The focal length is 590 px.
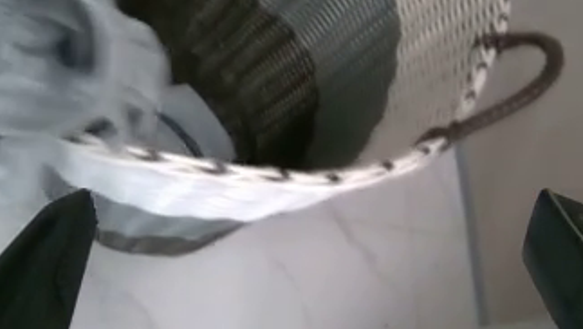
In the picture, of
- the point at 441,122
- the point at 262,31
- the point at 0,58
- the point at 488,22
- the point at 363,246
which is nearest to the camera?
the point at 0,58

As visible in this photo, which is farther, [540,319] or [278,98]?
[540,319]

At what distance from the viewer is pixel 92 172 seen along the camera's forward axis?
1.228 feet

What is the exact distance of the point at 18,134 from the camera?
0.981 feet

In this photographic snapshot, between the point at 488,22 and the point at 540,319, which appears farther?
the point at 540,319

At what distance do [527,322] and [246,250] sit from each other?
0.528 metres

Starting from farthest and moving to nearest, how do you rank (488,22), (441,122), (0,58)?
(488,22), (441,122), (0,58)

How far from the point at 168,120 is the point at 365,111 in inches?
10.65

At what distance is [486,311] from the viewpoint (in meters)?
1.080

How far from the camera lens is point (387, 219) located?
40.56 inches

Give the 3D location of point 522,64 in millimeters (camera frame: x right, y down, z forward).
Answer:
(421, -180, 1108)

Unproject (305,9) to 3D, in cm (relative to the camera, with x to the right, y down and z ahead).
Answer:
(1.8, -19.9, 78.8)

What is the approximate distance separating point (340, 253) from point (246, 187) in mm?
587

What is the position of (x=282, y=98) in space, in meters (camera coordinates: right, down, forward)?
(-0.014, -0.092, 0.850)

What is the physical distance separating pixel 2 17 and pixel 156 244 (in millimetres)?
450

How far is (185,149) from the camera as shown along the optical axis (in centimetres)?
77.3

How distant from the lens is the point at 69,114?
300 mm

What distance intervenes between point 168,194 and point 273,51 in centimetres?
46.0

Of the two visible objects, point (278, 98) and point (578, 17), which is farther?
point (578, 17)

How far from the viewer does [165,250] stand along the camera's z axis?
743mm

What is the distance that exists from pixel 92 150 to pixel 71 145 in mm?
12

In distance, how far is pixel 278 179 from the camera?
1.233ft

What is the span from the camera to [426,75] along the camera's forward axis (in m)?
0.597
